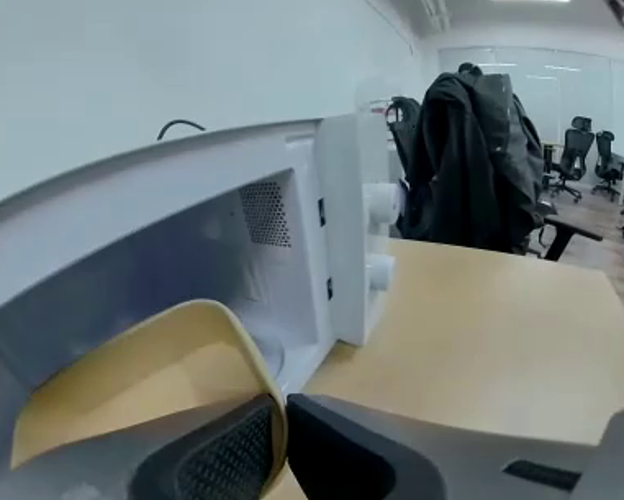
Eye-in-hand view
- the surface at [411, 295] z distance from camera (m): 0.366
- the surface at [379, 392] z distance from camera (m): 0.231
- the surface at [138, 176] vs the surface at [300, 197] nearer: surface at [138, 176]
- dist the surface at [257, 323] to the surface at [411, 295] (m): 0.235
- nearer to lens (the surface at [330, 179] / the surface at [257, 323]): surface at [330, 179]
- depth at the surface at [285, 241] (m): 0.206
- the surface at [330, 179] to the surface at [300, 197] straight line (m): 0.035
